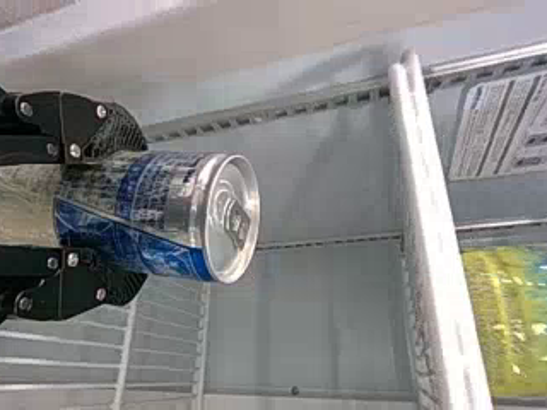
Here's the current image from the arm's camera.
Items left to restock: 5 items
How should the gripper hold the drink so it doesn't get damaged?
Firmly, but without squeezing hard enough to dent it

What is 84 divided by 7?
84 divided by 7 is 12.

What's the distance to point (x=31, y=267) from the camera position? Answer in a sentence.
Its depth is about 11.2 cm.

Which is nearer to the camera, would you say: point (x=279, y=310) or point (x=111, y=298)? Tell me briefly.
Point (x=111, y=298).

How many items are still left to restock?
There are 5 items left to restock.

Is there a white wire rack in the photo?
Yes, there is.

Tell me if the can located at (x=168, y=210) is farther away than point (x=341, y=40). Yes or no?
no

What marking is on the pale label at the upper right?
Lines of dark print

